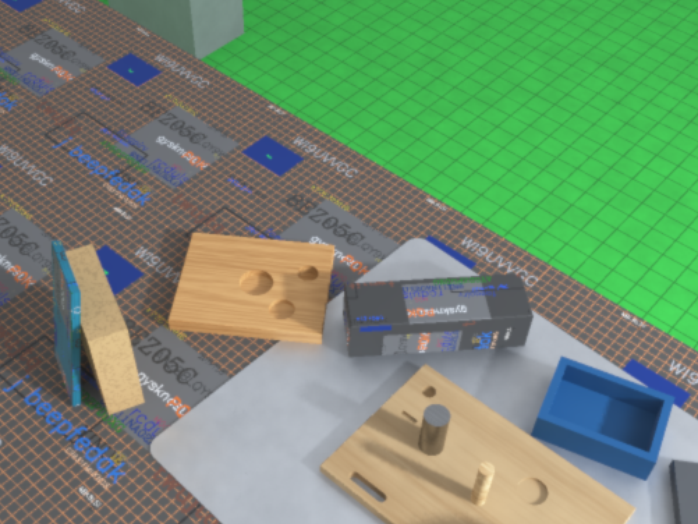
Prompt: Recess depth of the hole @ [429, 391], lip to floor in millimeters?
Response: 8 millimetres.

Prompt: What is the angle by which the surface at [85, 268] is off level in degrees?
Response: 0 deg.

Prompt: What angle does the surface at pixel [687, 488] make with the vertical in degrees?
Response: 90 deg.

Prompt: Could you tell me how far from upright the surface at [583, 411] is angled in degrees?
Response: 90 deg.

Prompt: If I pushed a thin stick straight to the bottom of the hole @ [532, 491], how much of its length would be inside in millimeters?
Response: 3 millimetres.

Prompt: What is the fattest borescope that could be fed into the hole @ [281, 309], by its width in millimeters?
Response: 24 millimetres.

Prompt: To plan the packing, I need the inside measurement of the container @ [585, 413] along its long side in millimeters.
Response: 83 millimetres.

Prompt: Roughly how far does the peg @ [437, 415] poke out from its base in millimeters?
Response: 44 millimetres.

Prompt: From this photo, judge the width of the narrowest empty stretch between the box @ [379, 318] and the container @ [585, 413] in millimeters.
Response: 38 millimetres.

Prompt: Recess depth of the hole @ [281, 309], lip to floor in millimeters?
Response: 6 millimetres.

